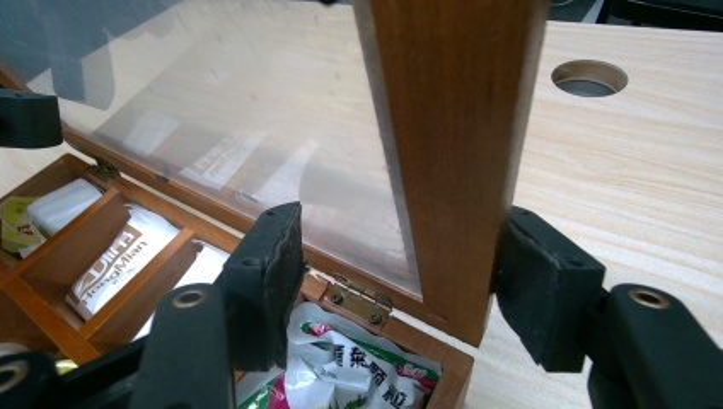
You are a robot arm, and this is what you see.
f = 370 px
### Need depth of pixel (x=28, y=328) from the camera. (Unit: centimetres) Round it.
Somewhere near 18 cm.

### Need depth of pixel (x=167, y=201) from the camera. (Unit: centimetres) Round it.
Somewhere near 18 cm.

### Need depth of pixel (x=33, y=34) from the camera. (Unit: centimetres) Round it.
Somewhere near 14 cm.

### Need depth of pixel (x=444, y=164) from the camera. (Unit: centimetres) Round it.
Somewhere near 6 cm.

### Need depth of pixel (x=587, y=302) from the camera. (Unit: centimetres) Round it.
Somewhere near 7 cm.

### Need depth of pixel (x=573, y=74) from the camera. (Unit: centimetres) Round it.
Somewhere near 29 cm.

